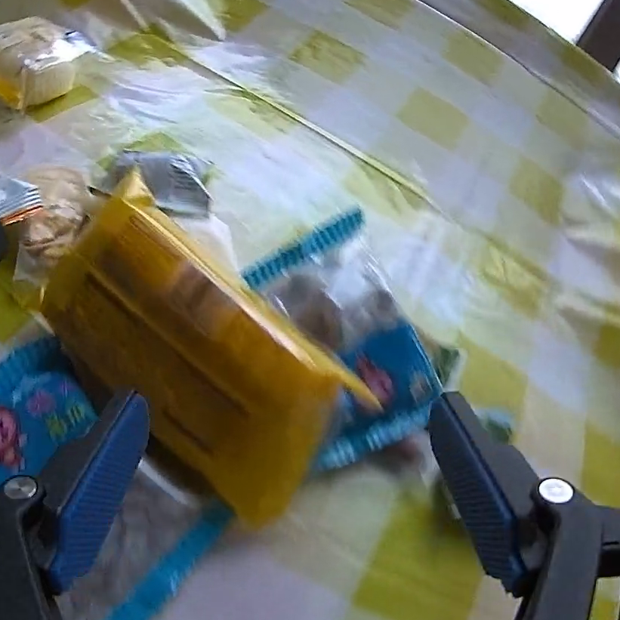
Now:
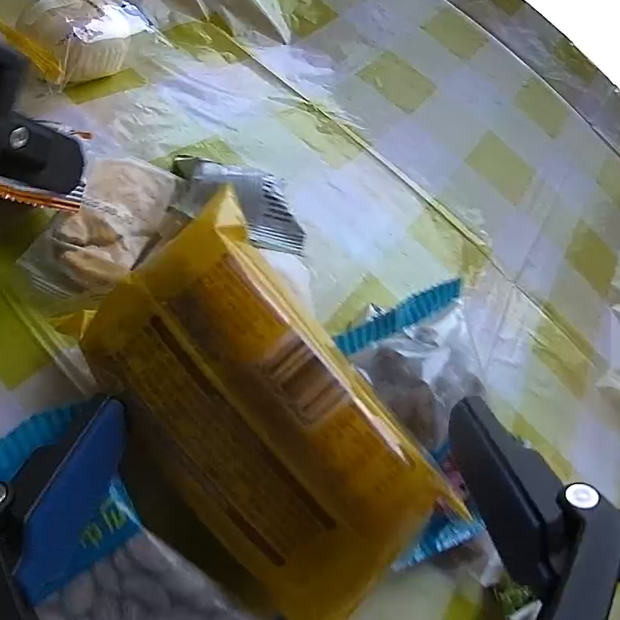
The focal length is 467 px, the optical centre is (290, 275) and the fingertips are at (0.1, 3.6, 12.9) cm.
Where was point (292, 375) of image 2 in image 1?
[191, 296]
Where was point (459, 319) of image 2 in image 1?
[363, 243]
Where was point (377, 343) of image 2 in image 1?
[287, 270]
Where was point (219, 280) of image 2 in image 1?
[130, 237]
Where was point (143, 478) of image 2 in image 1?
[101, 390]
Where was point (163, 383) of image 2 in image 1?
[100, 321]
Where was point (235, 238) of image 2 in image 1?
[141, 205]
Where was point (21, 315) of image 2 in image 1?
[9, 290]
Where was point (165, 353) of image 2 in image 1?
[98, 299]
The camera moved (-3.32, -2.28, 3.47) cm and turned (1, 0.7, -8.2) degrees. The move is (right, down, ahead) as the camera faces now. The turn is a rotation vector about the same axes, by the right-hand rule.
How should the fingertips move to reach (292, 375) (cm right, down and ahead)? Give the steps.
Match in image 1: (191, 296)
Lens distortion: small
Corrected for the turn = (191, 296) rotated by (-1, -0.7, 8.2) degrees = (182, 289)
Parallax in x = 182 − 292 = -110 px
Pixels from centre = 182 − 290 = -108 px
Depth = (focal length × move right − pixels from centre × move ahead) / parallax = (467 × (-3.32) − (-108) × 3.47) / (-110) = (-1550.44 − (-374.76)) / (-110) = -1175.68 / (-110) = 10.7 cm
Right of the camera = (x − centre x) × depth / focal length = (292 − 290) × 10.7 / 467 = 0.0 cm
Down from the camera = (y − centre y) × depth / focal length = (375 − 275) × 10.7 / 467 = 2.3 cm
Offset = (right, down, depth) − fingertips = (0.0, 2.3, 10.7) − (0.1, 3.6, 12.9) = (-0.1, -1.3, -2.2) cm
If I closed now, would that point be between the fingertips? no
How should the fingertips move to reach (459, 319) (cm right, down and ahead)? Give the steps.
Match in image 1: (363, 243)
Lens distortion: too large to triangulate
Depth by eye ≈ 17.7 cm
Right of the camera ≈ 6.8 cm
Down from the camera ≈ 1.7 cm
Offset = (right, down, depth) − fingertips = (6.8, 1.7, 17.7) − (0.1, 3.6, 12.9) = (6.7, -1.9, 4.8) cm
If I closed now, would that point be between the fingertips? no
